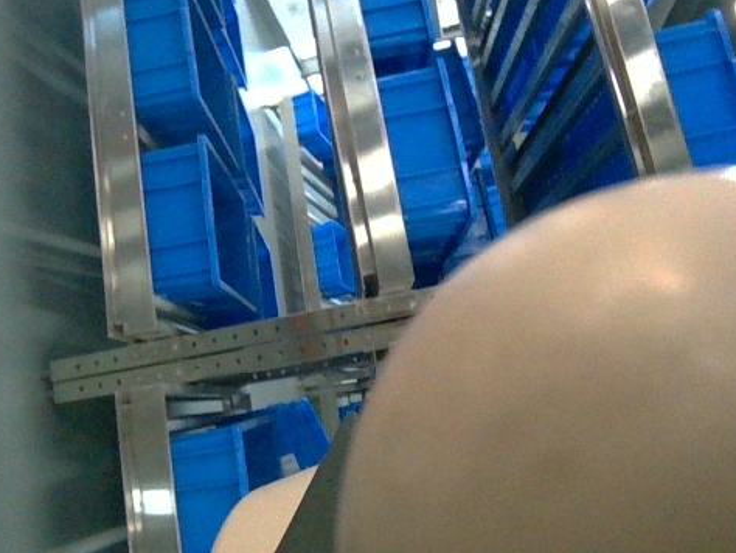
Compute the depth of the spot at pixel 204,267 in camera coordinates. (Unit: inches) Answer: It's about 53 in away.
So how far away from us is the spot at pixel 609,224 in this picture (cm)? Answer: That's 6 cm.
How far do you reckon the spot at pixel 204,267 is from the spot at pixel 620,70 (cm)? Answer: I get 94 cm.
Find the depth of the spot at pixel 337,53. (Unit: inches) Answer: The spot at pixel 337,53 sits about 53 in away.
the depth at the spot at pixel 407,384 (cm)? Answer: That's 7 cm.
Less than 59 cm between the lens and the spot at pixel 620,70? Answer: no
